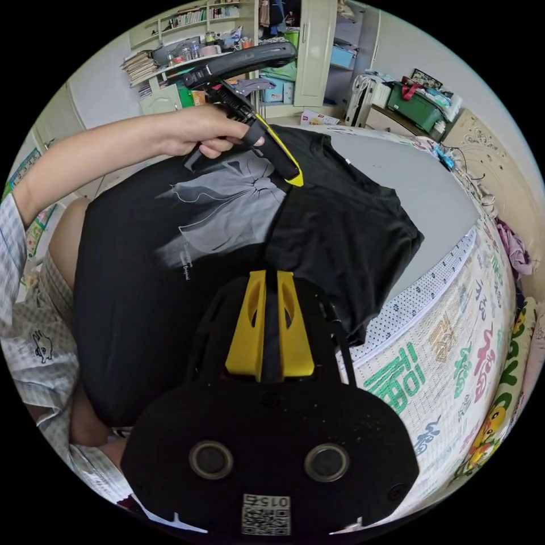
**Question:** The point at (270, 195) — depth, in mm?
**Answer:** 343

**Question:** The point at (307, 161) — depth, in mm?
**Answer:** 394

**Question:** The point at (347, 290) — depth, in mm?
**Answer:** 259

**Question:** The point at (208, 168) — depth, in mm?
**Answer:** 376

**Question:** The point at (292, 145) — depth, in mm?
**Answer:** 425

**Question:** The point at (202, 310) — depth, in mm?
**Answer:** 254

